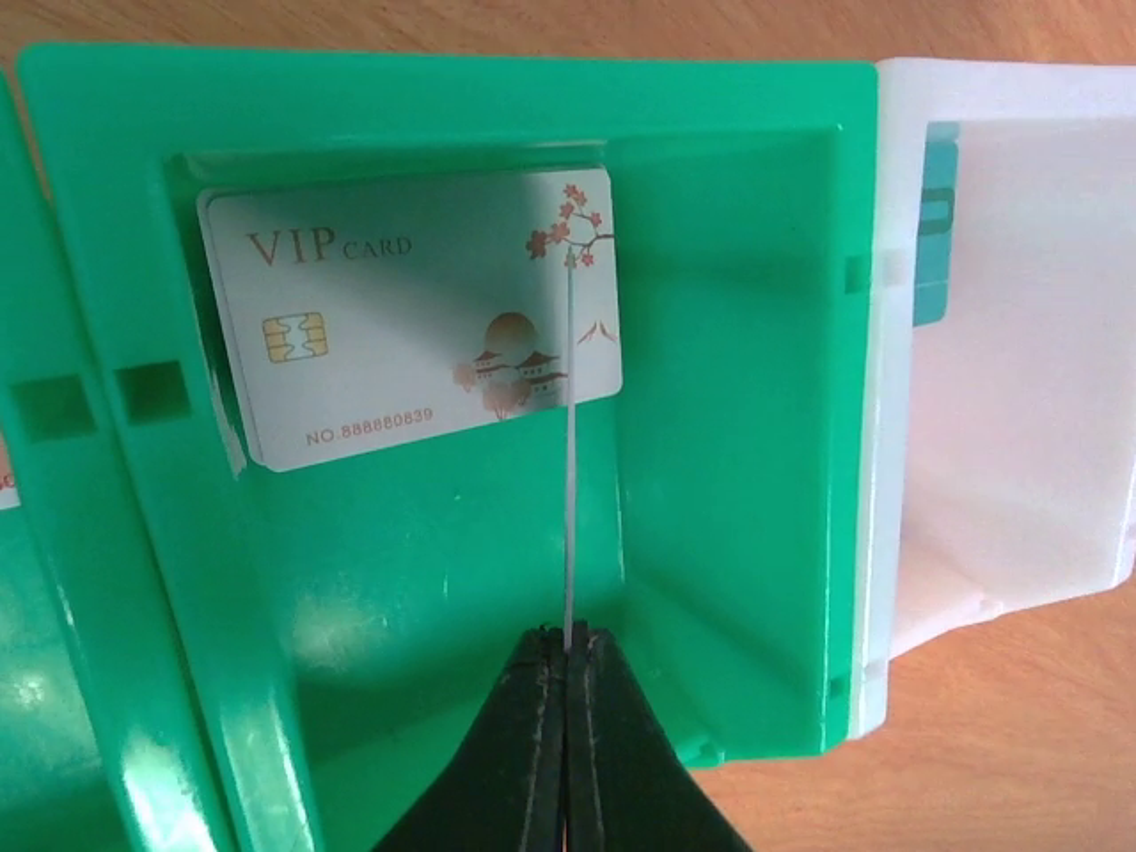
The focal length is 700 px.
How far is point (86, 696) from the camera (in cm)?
8.2
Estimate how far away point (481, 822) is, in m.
0.052
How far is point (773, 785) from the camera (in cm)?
28.2
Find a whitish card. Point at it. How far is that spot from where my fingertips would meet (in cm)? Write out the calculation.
Where the fingertips would meet: pixel (567, 667), depth ≈ 9.5 cm
Whitish card: pixel (396, 309), depth ≈ 14.4 cm
Forward = object depth − fingertip depth = 14.4 − 9.5 = 4.9 cm
Right of the fingertips ≈ -3.5 cm
Down from the fingertips ≈ -5.7 cm
Straight-line distance = √(forward² + right² + down²) = √(4.9² + (-3.5)² + (-5.7)²) = 8.3 cm
